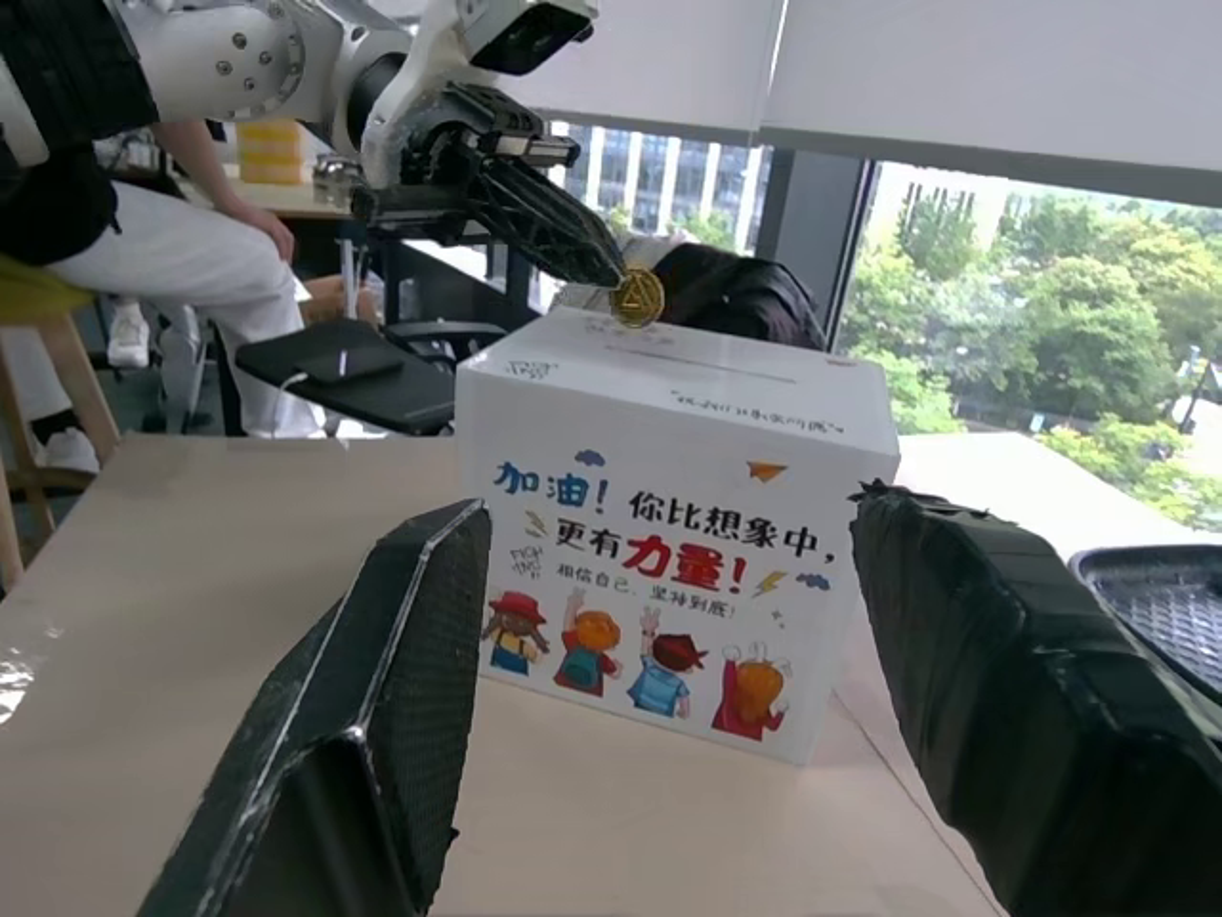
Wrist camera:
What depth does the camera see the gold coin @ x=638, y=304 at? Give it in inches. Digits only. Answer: 13.6
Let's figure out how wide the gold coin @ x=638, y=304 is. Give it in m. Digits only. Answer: 0.024
